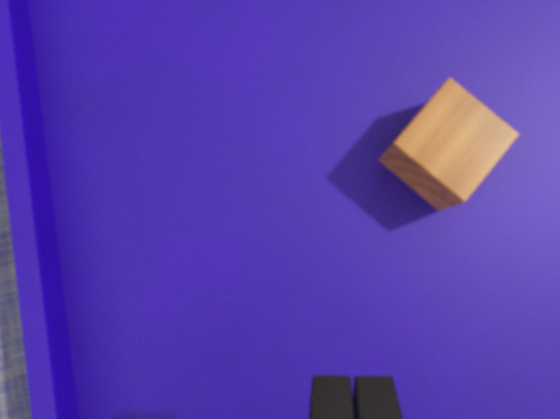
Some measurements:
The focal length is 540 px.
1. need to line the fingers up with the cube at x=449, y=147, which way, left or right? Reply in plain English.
Measured against the claw, the cube at x=449, y=147 lies right.
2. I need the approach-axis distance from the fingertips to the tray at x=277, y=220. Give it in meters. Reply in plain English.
Measured along the approach axis, the fingertips are short of the tray at x=277, y=220 by 0.088 m.
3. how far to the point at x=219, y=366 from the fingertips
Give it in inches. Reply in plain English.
The point at x=219, y=366 is located 3.5 in from the end effector's fingertips.
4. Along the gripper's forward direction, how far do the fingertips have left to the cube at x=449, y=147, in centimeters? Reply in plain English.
Depth-wise, along the approach, the cube at x=449, y=147 lies in front of the fingers by 8.1 cm.
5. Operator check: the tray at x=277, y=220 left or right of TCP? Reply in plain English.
In the photo, the tray at x=277, y=220 is found to the left of the gripper.
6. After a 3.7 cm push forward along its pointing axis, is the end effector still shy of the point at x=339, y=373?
yes
